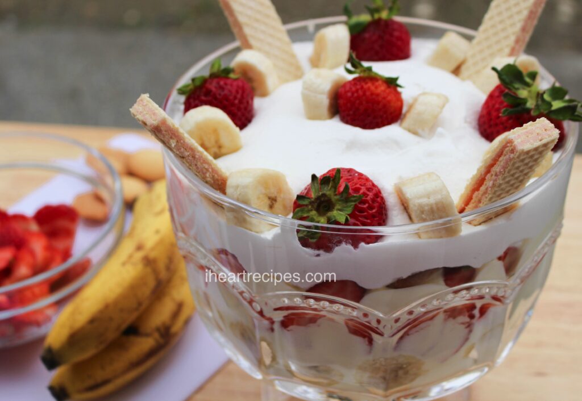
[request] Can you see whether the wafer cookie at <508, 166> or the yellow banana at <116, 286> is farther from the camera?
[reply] The yellow banana
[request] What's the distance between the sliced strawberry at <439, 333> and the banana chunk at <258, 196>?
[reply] About 0.11 metres
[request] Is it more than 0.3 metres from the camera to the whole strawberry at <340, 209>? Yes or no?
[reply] Yes
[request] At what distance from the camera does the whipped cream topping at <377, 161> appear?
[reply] About 0.50 metres
